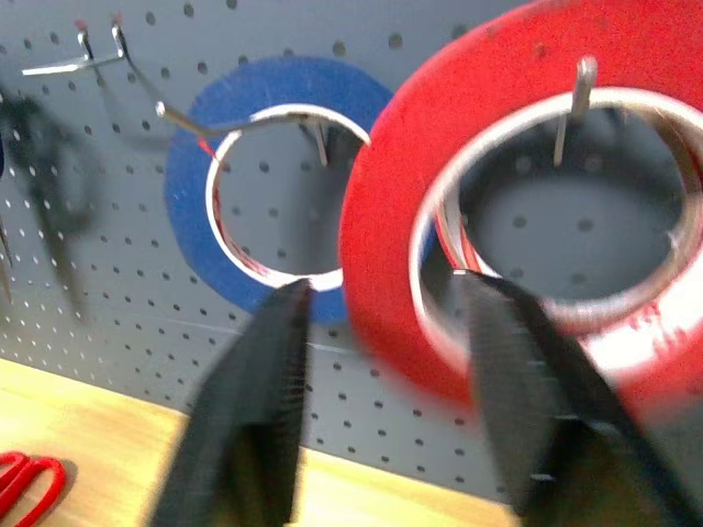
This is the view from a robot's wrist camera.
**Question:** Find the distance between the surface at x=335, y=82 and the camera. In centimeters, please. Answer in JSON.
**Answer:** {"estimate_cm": 16.1}

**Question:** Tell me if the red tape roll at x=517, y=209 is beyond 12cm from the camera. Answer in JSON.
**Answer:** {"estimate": true}

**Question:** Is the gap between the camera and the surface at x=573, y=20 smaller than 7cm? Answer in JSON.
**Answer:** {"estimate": false}

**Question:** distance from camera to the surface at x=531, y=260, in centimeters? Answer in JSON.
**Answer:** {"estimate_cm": 18.1}

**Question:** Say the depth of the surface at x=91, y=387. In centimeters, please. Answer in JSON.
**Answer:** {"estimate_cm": 40.8}

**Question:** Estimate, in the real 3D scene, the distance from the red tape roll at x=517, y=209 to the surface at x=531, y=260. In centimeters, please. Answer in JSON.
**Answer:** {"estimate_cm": 2.4}

